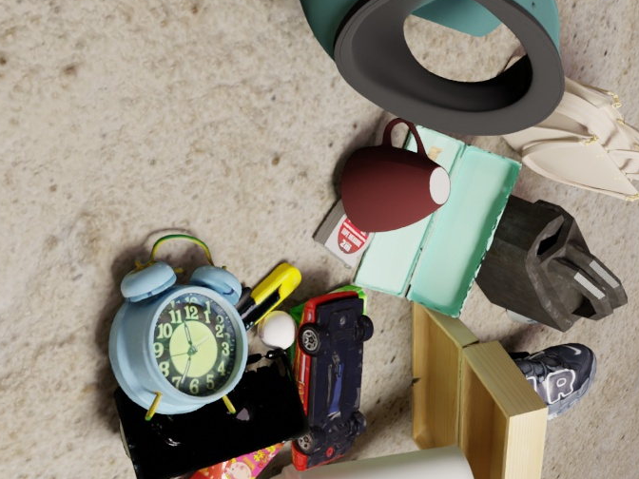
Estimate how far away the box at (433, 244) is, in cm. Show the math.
Edge pixels: (473, 146), (407, 299)
Physical size ≈ 18.4 cm
Size in the image = √((473 - 407)² + (299 - 146)²) = 167 px
Focal length ≈ 870 px
Depth = focal length · physical size / size in the image = 870 · 18.4 / 167 = 95.9 cm
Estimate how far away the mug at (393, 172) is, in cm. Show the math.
Edge pixels: (347, 219), (432, 160)
Physical size ≈ 10.3 cm
Size in the image = √((432 - 347)² + (219 - 160)²) = 103 px
Depth = focal length · physical size / size in the image = 870 · 10.3 / 103 = 87.0 cm
